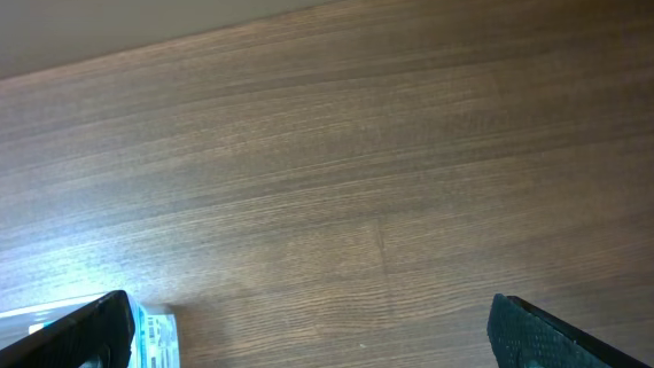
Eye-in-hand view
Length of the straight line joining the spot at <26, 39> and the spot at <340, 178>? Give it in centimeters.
Approx. 39.5 cm.

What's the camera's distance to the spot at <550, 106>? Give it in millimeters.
Approx. 412 mm.

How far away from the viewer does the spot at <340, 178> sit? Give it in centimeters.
Approx. 39.9 cm.

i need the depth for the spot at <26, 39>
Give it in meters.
Approx. 0.415 m.

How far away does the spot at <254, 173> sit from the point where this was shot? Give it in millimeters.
Approx. 407 mm.

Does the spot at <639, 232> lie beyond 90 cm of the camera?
No.

